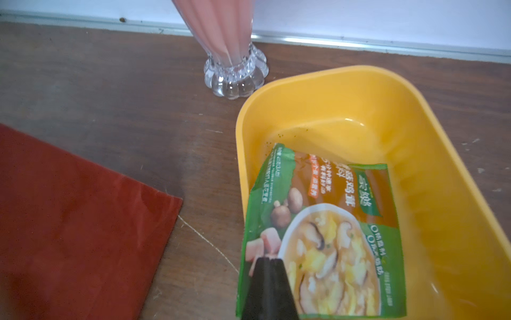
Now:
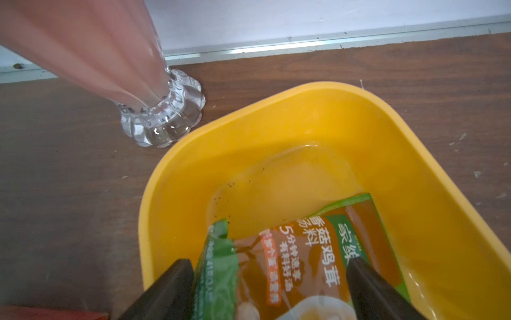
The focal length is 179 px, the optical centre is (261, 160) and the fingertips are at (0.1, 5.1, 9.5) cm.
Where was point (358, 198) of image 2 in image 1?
[377, 166]
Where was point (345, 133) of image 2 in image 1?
[379, 113]
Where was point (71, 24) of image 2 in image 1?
out of view
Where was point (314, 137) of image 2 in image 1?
[353, 113]
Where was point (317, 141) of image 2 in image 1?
[355, 116]
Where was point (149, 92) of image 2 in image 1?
[237, 53]
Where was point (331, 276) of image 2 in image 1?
[350, 200]
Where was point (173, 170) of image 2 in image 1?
[256, 104]
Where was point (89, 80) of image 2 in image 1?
[210, 35]
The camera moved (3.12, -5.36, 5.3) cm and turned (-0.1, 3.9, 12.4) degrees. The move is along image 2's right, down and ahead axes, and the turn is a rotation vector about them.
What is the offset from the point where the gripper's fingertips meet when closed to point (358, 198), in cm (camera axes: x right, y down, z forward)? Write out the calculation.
Match in image 1: (377, 166)
Lens distortion: small
Corrected for the turn = (377, 166) rotated by (0.1, -3.9, -12.4) degrees = (359, 143)
Parallax in y = 143 − 198 = -55 px
Pixels from centre = 143 − 160 = -17 px
Depth = (focal length × move down − pixels from centre × move ahead) / parallax = (179 × (-5.36) − (-17) × 5.3) / (-55) = (-959.44 − (-90.1)) / (-55) = -869.34 / (-55) = 15.8 cm
Right of the camera ≈ 8.5 cm
Down from the camera ≈ 3.1 cm
From the fingertips = (right, down, depth) − fingertips = (8.5, 3.1, 15.8) − (0.1, 5.1, 9.5) = (8.4, -2.0, 6.3) cm
Between the fingers? no
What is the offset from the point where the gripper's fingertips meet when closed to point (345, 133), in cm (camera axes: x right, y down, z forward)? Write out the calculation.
Match in image 1: (379, 113)
Lens distortion: small
Corrected for the turn = (379, 113) rotated by (0.1, -3.9, -12.4) degrees = (350, 92)
Parallax in y = 92 − 133 = -41 px
Pixels from centre = 92 − 160 = -68 px
Depth = (focal length × move down − pixels from centre × move ahead) / parallax = (179 × (-5.36) − (-68) × 5.3) / (-41) = (-959.44 − (-360.4)) / (-41) = -599.04 / (-41) = 14.6 cm
Right of the camera = (x − centre x) × depth / focal length = (345 − 261) × 14.6 / 179 = 6.9 cm
Down from the camera = (y − centre y) × depth / focal length = (133 − 160) × 14.6 / 179 = -2.2 cm
From the fingertips = (right, down, depth) − fingertips = (6.9, -2.2, 14.6) − (0.1, 5.1, 9.5) = (6.8, -7.3, 5.1) cm
Between the fingers? no
